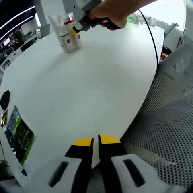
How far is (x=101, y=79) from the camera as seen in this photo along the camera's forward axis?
20.4cm

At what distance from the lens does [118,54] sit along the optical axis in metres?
0.26

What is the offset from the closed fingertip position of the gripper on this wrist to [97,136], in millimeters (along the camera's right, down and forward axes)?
(5, 20, 14)

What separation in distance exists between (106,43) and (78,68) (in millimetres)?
189

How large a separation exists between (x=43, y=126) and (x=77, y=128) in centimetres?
8.1

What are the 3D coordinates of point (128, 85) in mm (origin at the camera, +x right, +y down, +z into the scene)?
(75, -25, 187)

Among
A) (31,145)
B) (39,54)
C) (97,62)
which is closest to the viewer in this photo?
(31,145)

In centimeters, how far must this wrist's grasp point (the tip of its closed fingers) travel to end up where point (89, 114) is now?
4.3

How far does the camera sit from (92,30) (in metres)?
0.48

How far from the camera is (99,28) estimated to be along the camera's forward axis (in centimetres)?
50.3

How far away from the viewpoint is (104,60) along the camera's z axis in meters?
0.25

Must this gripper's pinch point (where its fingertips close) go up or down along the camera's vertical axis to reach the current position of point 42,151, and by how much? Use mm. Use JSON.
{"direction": "down", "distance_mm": 65}

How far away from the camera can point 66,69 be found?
244 millimetres

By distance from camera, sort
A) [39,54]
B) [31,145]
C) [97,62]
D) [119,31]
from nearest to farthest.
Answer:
[31,145] → [97,62] → [39,54] → [119,31]

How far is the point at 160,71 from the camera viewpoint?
198mm

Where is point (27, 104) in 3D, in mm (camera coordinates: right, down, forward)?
(-205, 24, 191)

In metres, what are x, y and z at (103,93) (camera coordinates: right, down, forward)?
(0.015, -0.007, 0.183)

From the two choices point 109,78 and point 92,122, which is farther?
point 109,78

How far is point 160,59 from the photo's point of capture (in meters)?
0.25

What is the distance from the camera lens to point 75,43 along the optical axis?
0.930 ft

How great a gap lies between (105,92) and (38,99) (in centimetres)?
18.2

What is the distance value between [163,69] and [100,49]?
0.23m

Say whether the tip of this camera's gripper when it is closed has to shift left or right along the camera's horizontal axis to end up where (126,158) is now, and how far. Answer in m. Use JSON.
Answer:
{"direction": "right", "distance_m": 0.028}

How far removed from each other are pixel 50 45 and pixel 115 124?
572 mm

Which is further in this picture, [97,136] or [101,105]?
[101,105]

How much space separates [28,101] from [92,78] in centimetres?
20.3

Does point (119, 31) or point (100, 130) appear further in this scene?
point (119, 31)
